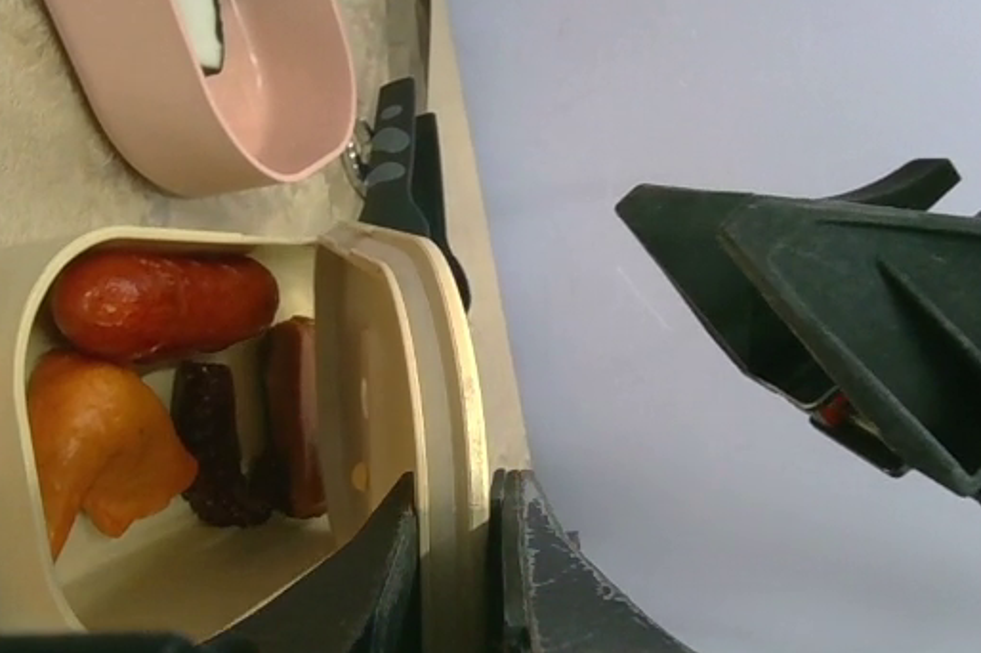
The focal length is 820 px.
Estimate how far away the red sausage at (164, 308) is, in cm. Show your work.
Real span ~ 2.9 cm
Edge pixels: (164, 251), (164, 361)
Span in pixels = 361 - 251 = 110 px
Distance = focal length * real span / span in pixels = 820 * 2.9 / 110 = 21.6 cm
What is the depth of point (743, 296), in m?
0.276
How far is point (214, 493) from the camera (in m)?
0.249
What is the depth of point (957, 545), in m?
0.614
